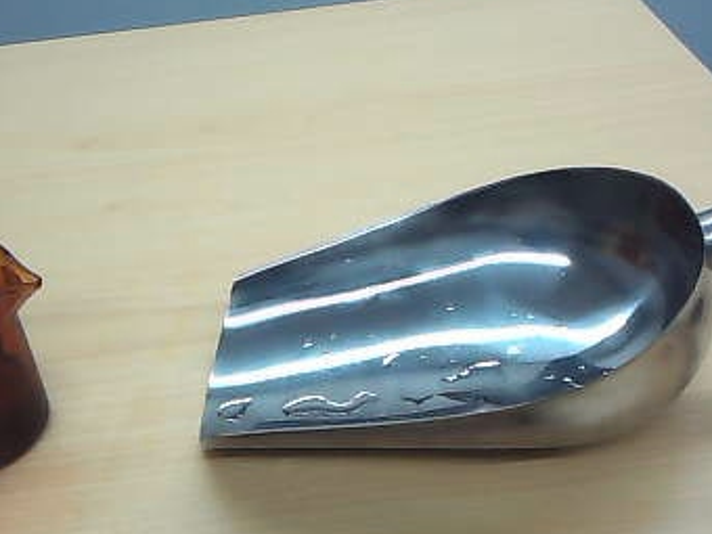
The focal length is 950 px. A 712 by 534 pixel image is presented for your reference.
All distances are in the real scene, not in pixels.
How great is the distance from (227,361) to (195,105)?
0.267 metres

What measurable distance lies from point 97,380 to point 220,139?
0.204 m

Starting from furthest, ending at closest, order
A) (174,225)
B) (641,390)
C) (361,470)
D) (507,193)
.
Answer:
(174,225)
(507,193)
(361,470)
(641,390)

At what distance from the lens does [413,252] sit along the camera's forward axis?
0.347 meters

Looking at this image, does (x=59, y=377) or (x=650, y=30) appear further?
(x=650, y=30)

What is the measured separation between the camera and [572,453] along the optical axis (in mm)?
297

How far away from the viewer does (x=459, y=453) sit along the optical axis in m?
0.300

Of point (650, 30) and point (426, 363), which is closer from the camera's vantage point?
point (426, 363)

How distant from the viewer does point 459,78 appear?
21.95 inches

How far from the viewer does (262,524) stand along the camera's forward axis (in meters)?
0.283

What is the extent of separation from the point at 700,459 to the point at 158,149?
0.333 metres

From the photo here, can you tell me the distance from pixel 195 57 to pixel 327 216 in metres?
0.246

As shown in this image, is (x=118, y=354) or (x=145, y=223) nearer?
(x=118, y=354)

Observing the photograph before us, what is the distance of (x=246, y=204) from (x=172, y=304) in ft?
0.278

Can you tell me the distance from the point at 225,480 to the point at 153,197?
0.674ft

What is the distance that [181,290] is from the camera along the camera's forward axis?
1.300 feet

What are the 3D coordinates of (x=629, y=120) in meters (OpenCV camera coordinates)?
(0.139, -0.075, 0.490)

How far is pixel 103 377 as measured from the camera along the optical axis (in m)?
0.351

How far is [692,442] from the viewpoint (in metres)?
0.295

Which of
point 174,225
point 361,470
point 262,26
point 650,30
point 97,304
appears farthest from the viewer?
point 262,26

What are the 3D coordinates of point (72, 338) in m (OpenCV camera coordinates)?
(-0.112, 0.028, 0.374)

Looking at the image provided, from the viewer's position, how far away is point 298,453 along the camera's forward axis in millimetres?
308

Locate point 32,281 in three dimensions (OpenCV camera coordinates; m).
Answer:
(-0.108, 0.005, 0.317)
